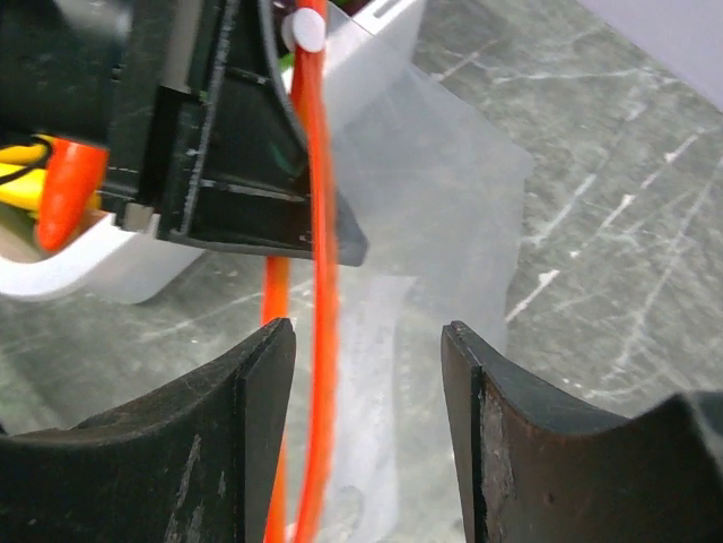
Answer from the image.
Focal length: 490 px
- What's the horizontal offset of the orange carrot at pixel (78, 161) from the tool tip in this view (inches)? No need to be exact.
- Left by 7 in
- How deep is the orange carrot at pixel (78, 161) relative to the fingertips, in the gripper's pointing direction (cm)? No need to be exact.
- 17 cm
